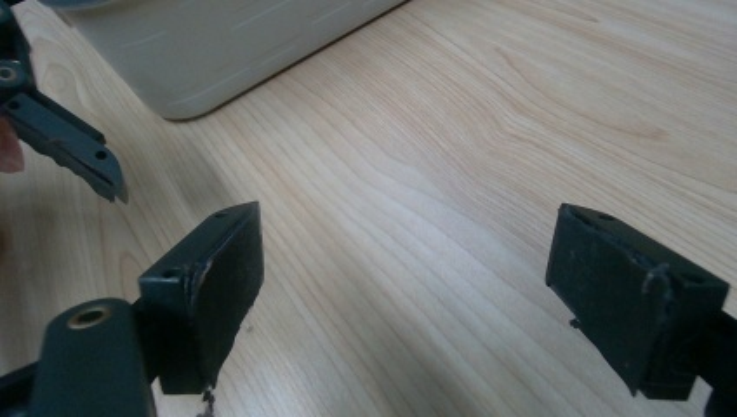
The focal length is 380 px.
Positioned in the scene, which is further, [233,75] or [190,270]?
[233,75]

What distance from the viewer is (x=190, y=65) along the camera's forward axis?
0.646ft

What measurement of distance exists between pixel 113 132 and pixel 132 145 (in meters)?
0.02

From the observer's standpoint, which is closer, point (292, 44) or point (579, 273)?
point (579, 273)

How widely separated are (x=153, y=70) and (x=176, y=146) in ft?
0.14

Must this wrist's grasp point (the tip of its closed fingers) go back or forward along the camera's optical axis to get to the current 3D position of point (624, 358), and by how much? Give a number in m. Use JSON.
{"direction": "back", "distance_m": 0.040}

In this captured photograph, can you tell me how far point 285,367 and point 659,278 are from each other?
0.12 metres

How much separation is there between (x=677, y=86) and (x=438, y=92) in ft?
0.38

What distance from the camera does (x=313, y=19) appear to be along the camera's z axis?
0.732ft

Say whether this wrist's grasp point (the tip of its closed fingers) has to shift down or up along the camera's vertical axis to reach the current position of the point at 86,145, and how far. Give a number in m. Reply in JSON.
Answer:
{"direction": "up", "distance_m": 0.027}

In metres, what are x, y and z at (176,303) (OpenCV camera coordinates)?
(-0.031, 0.015, 0.060)

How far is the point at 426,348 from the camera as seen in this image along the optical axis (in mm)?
133

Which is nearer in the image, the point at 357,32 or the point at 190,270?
the point at 190,270

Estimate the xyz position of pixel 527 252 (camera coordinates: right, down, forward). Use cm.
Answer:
(6.2, 1.8, 14.7)

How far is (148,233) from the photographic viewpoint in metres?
0.18

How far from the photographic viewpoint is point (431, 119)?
196 mm

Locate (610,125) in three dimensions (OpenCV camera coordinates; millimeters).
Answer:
(114, -39, 177)

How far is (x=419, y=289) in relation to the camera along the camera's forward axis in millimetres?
145

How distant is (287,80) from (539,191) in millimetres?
158

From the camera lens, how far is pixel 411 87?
0.21m

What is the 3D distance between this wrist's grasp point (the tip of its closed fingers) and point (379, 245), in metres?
0.05

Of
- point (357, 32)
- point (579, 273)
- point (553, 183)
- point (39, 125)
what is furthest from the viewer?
point (357, 32)

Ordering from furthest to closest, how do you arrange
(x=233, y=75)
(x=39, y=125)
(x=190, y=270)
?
(x=233, y=75)
(x=39, y=125)
(x=190, y=270)

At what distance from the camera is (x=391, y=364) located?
0.432 ft

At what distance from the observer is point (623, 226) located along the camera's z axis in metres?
0.08

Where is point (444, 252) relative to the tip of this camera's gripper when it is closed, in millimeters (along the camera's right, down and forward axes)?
(22, 12, 40)

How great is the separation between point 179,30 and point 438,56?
0.459 feet
